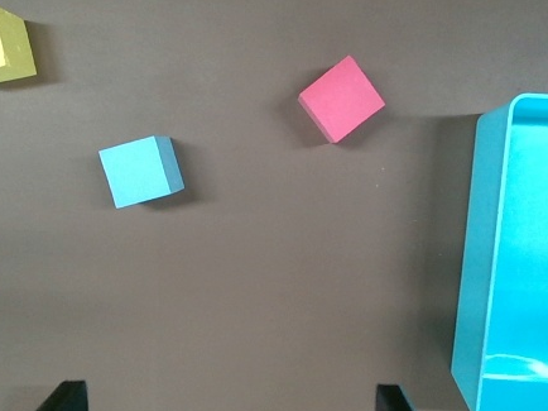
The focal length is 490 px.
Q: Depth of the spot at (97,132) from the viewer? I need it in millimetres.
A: 543 mm
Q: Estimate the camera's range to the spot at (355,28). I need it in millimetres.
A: 523 mm
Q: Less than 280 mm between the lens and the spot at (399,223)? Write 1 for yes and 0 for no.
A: 0
